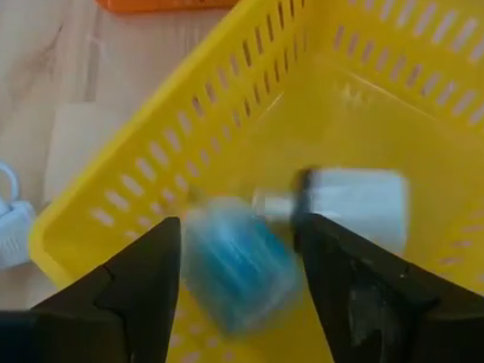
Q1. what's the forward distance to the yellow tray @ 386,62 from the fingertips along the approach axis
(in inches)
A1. 2.7

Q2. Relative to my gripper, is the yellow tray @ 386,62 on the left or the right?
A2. right

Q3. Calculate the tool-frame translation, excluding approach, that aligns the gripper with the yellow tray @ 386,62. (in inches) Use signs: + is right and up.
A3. [2.5, 1.7]

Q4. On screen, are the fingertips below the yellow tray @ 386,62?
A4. yes

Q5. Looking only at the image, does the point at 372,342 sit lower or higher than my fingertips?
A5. lower

